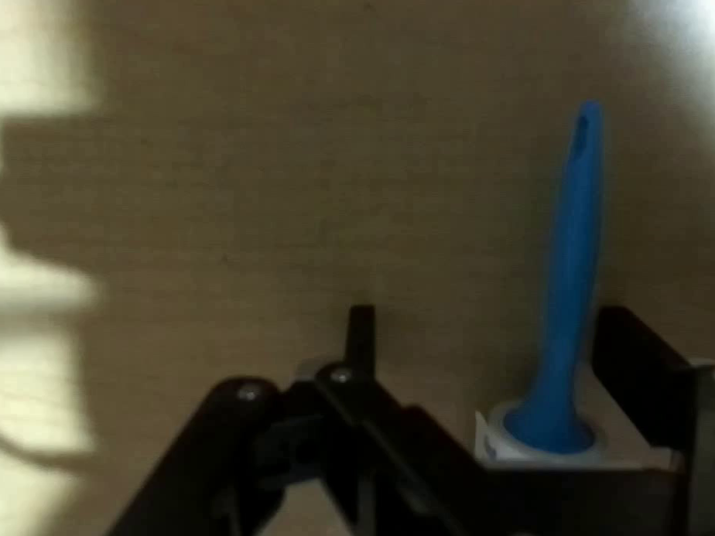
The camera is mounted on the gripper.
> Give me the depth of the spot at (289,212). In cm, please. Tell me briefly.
The distance between the lens and the spot at (289,212) is 16.2 cm.
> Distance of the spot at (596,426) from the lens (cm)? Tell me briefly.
The spot at (596,426) is at a depth of 15.7 cm.
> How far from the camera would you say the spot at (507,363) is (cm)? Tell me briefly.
In camera coordinates, the spot at (507,363) has a depth of 16.9 cm.
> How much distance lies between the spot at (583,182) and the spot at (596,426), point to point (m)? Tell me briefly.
The distance of the spot at (583,182) from the spot at (596,426) is about 0.069 m.
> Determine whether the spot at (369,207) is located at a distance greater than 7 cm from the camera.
Yes.
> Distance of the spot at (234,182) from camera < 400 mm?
Yes.
